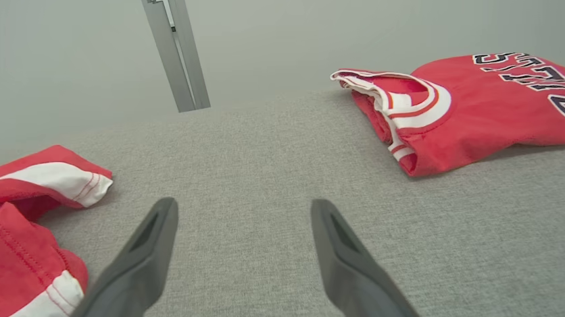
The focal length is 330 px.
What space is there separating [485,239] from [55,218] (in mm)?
305

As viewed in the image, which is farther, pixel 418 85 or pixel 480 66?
pixel 480 66

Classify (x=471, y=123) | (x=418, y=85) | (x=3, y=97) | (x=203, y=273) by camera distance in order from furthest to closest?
1. (x=3, y=97)
2. (x=418, y=85)
3. (x=471, y=123)
4. (x=203, y=273)

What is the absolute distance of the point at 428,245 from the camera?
206 millimetres

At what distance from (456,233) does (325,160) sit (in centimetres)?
10.6

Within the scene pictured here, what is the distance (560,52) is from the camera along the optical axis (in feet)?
2.477

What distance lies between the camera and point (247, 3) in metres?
0.632

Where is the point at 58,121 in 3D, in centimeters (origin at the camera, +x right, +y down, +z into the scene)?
(-51.2, -8.7, 70.4)

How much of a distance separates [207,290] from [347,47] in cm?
61.4

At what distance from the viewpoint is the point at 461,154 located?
25.7 cm

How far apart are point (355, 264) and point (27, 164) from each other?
282 mm

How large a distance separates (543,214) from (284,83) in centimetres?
56.0

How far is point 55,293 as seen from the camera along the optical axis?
0.165m

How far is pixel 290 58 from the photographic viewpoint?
69.7 centimetres

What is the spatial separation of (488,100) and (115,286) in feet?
1.017

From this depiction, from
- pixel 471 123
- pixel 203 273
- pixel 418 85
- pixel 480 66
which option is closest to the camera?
pixel 203 273

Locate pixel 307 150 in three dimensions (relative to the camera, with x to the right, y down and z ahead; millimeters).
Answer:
(21, -7, 297)

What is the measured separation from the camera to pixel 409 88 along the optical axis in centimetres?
33.5

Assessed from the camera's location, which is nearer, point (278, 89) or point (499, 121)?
point (499, 121)

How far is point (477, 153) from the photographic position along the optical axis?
0.260 m

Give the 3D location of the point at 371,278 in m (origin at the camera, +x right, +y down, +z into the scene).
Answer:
(0.020, 0.027, 0.078)

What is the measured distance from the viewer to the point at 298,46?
2.248 ft

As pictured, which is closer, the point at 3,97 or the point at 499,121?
the point at 499,121
